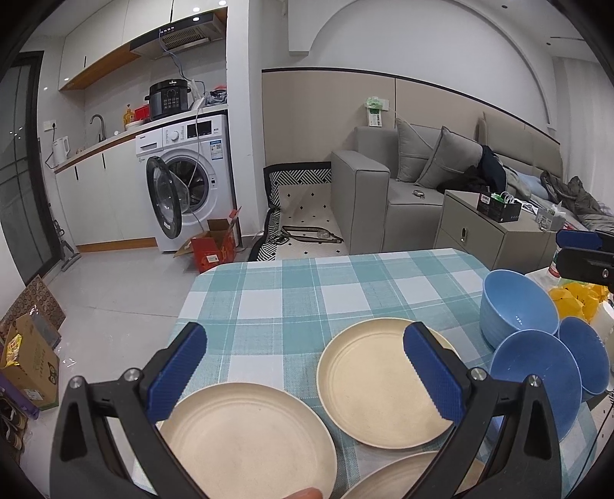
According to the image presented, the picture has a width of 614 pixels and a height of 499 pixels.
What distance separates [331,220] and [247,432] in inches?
66.25

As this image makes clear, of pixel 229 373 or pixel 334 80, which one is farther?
pixel 334 80

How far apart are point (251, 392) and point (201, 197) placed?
1.285 metres

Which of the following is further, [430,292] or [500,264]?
[500,264]

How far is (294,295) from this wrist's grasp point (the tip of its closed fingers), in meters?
0.298

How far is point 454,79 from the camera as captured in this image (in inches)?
51.96

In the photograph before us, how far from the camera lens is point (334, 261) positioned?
1.696 ft

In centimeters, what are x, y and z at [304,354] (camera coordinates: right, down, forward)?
(-0.1, 14.1, 31.3)

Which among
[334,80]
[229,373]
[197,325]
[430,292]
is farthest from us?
[334,80]

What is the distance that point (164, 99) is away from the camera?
1.005 meters

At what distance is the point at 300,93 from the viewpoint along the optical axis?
145.9cm

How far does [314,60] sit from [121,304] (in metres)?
2.099

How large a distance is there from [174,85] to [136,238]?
1158 mm

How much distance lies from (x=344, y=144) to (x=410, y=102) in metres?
0.694

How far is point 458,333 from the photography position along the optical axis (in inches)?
12.48

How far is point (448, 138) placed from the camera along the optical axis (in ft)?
3.611

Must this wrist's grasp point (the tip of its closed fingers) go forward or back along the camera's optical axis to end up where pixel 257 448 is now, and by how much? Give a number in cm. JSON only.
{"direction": "forward", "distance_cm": 5.9}

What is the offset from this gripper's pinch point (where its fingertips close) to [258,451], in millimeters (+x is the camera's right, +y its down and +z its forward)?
(-51, 179, 57)

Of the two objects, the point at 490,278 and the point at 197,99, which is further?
the point at 197,99

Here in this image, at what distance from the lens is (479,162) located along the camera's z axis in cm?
119.8

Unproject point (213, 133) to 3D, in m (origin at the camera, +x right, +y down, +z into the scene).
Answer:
(-0.502, -0.664, 1.089)

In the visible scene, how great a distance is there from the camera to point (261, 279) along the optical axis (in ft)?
1.535

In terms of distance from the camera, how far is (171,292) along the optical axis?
1.115m

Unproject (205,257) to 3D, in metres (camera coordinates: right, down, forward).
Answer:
(-0.527, 0.012, 1.161)

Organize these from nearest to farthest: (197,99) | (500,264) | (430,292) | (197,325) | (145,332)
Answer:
1. (197,325)
2. (430,292)
3. (500,264)
4. (145,332)
5. (197,99)

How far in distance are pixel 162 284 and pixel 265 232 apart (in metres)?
0.743

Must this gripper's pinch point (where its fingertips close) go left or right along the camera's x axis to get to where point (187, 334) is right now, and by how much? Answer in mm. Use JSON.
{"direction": "left", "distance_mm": 51}
